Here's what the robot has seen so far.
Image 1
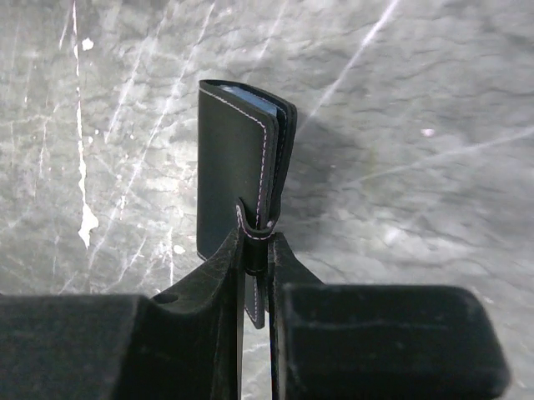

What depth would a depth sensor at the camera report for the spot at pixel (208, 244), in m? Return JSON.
{"result_m": 0.195}
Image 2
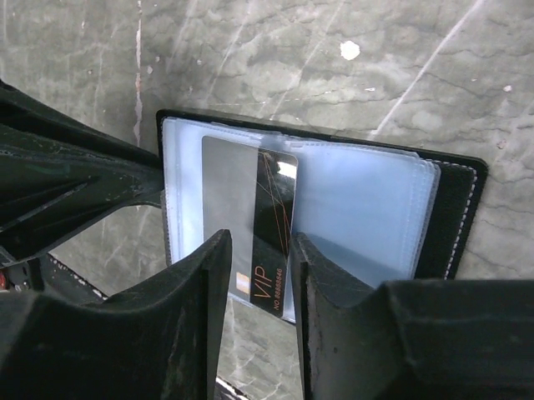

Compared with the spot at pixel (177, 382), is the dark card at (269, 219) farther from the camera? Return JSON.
{"result": true}
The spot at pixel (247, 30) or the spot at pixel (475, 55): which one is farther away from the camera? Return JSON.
{"result": "spot at pixel (247, 30)"}
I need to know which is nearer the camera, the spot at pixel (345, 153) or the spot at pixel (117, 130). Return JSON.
{"result": "spot at pixel (345, 153)"}
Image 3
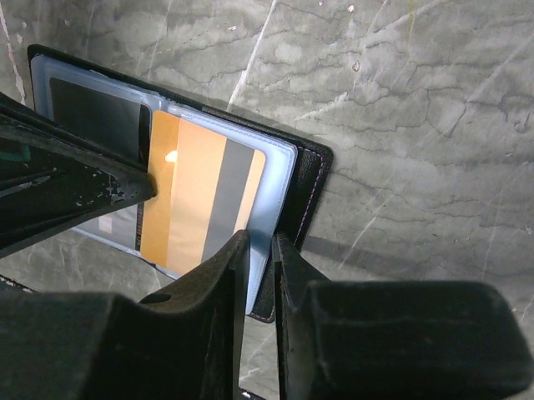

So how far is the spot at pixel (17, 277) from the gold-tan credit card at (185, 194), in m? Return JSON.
{"result_m": 0.218}
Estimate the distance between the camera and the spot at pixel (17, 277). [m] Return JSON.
{"result_m": 0.270}
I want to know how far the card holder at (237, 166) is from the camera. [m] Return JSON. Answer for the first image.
{"result_m": 0.152}
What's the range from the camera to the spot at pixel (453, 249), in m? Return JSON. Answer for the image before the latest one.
{"result_m": 0.126}
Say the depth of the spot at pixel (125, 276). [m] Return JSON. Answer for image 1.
{"result_m": 0.258}
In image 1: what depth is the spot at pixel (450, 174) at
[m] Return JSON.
{"result_m": 0.157}
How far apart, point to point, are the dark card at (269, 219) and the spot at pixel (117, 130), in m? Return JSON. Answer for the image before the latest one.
{"result_m": 0.124}
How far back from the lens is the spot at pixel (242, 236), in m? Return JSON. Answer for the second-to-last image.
{"result_m": 0.165}
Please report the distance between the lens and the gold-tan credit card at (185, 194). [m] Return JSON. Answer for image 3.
{"result_m": 0.155}
